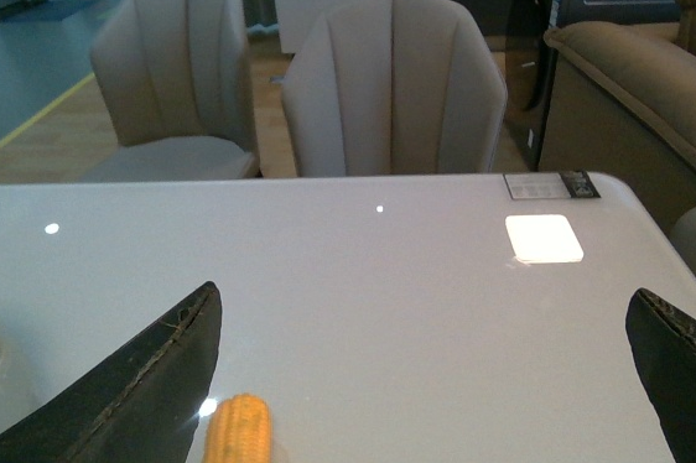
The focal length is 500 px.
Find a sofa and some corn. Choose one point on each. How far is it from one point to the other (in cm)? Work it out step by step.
Sofa: at (681, 102), depth ~ 115.6 cm
Corn: at (239, 442), depth ~ 35.1 cm
Gap across the image ~ 90.0 cm
Depth gap = 115.6 - 35.1 = 80.5 cm
Straight-line distance = sqrt(gap across the image**2 + depth gap**2) = sqrt(90.0**2 + 80.5**2) = 120.7 cm
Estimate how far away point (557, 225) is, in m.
0.71
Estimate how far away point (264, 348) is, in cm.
52.8
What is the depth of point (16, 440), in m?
0.06
